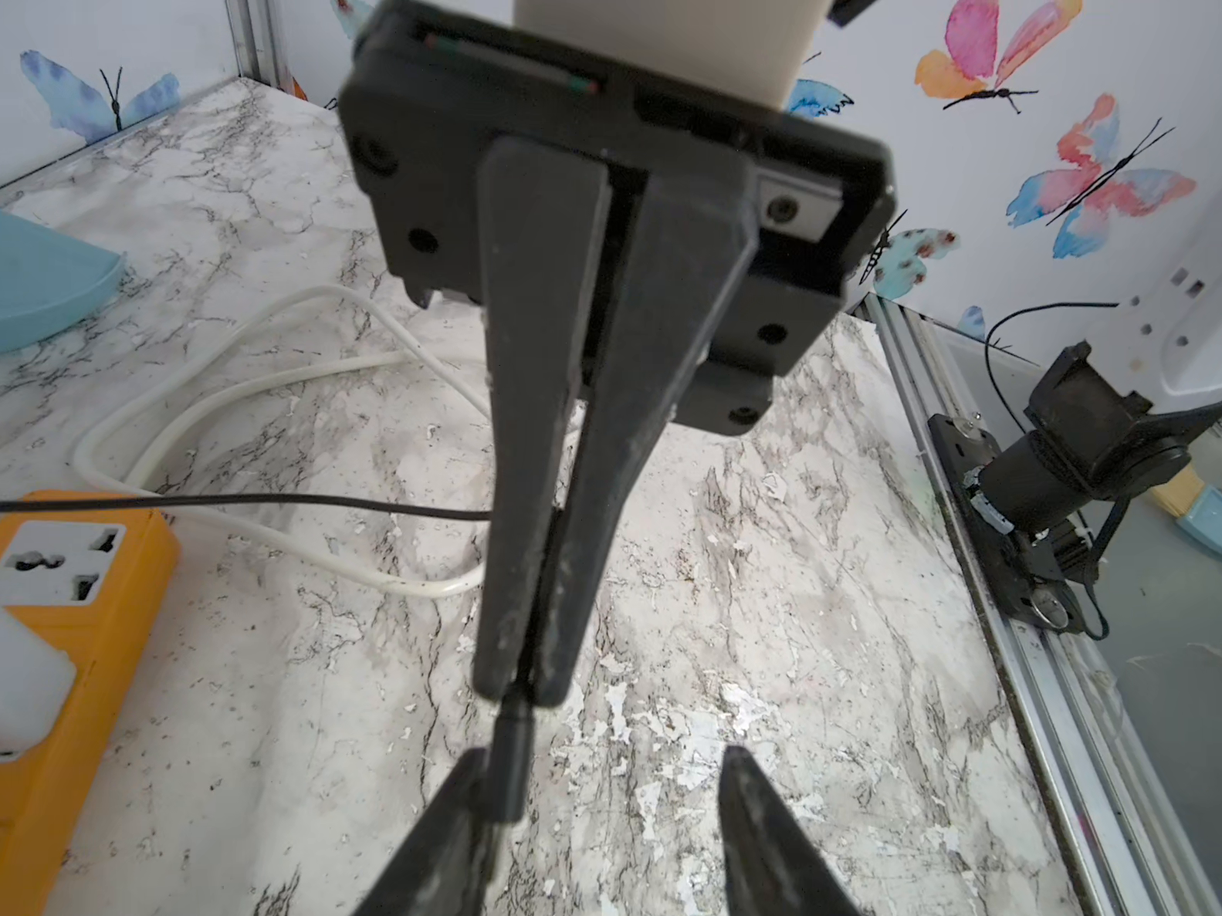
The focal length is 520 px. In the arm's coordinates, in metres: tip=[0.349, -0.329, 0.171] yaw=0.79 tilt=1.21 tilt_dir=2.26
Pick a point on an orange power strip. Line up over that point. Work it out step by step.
Orange power strip: at (7, 805)
Where the gripper would land: (496, 873)
Offset right in the picture ≈ -0.155 m
Offset up in the picture ≈ 0.008 m
Picture right, in the arm's axes = (cos(yaw), sin(yaw)) = (cos(0.79), sin(0.79)) = (0.704, 0.710)
Picture up, in the arm's axes = (-sin(yaw), cos(yaw)) = (-0.710, 0.704)
Move = offset right × picture right + offset up × picture up = -0.155 × (0.704, 0.710) + 0.008 × (-0.710, 0.704) = (-0.115, -0.104) m
New position = tip + move = (0.349, -0.329) + (-0.115, -0.104) = (0.234, -0.433) m
Distance to move = √((-0.115)² + (-0.104)²) = 0.155 m
Lined up before moving (within 0.02 m)? 0.155 ≥ 0.02, so no
